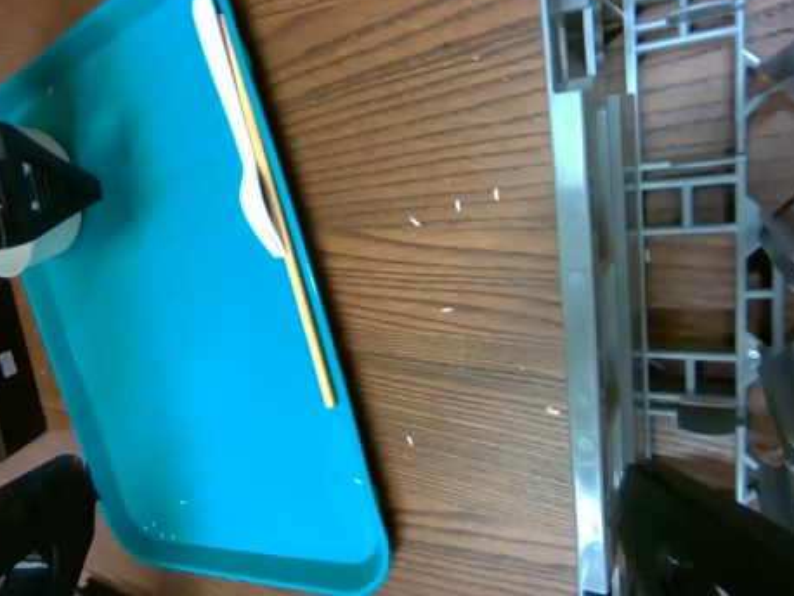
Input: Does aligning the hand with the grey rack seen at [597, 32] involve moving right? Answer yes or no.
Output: yes
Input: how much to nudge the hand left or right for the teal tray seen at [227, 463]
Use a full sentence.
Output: The arm's lateral step to align the jaws with the teal tray is 9.6 cm left.
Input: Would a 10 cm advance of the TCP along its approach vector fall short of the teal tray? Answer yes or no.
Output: yes
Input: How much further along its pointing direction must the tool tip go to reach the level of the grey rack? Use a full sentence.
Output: For the fingertips to be even with the grey rack, the arm must advance 11.2 cm.
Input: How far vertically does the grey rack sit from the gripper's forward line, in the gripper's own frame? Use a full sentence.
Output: The up/down offset of the grey rack from the tool axis, in the gripper's frame, is 6.9 cm up.
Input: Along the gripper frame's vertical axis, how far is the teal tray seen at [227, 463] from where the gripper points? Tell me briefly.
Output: The gripper should go 22.4 cm down.
